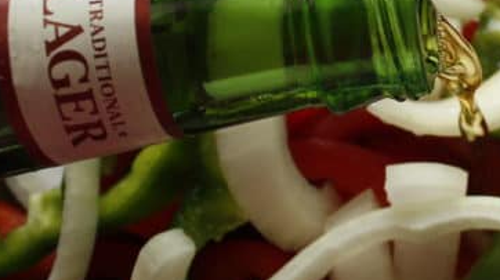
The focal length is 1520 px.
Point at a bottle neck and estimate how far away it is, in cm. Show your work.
Location: (292, 32)
Opposite edges: (154, 46), (433, 15)
Size in the image = √((433 - 154)² + (46 - 15)²) = 281 px
Physical size ≈ 5.1 cm
Depth = focal length · physical size / size in the image = 1520 · 5.1 / 281 = 27.6 cm
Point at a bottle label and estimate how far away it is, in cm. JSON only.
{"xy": [79, 55], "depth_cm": 25.9}
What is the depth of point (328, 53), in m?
0.28
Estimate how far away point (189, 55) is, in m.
0.27
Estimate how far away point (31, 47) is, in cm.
25.8
